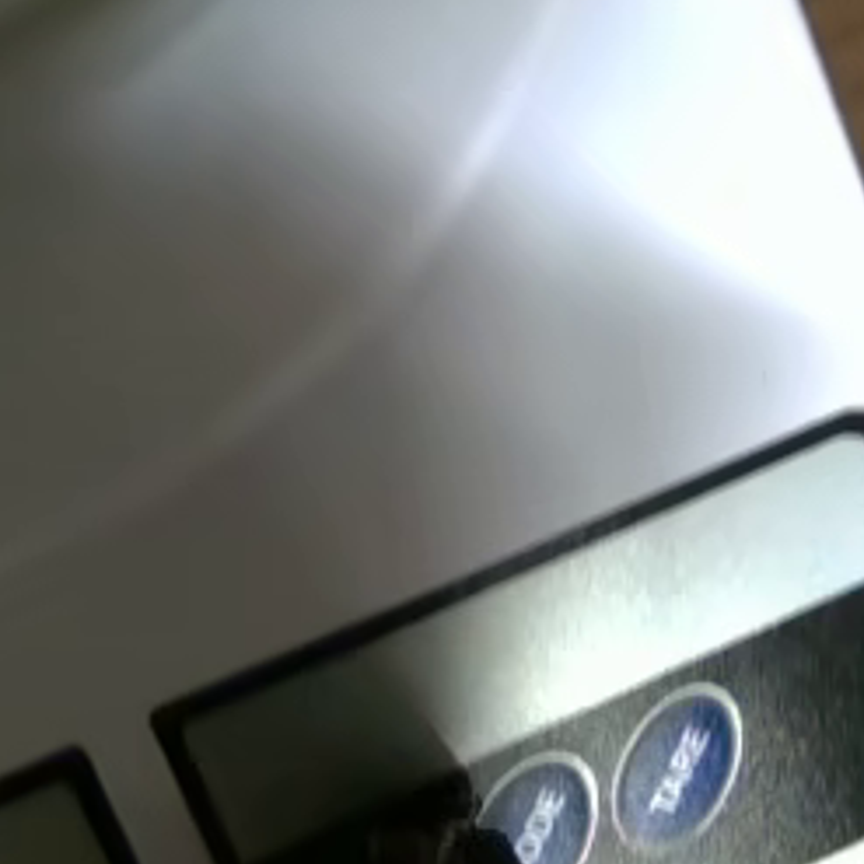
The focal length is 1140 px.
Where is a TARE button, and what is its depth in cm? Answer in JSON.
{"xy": [673, 778], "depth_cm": 10.1}
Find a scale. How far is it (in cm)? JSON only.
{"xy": [120, 414], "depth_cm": 8.8}
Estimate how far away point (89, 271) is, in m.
0.088
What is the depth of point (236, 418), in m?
0.089
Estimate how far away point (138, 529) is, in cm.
8.9
